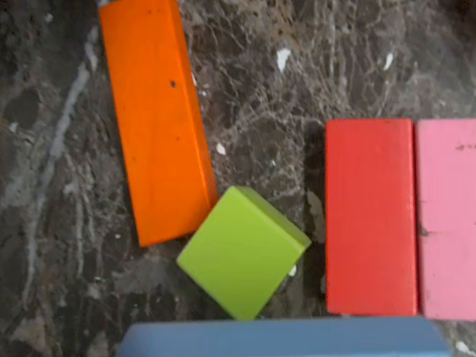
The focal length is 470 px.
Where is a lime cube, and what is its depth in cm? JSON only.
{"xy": [243, 262], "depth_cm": 14.4}
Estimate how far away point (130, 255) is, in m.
0.181
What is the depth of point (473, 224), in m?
0.149
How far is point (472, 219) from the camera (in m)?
0.149
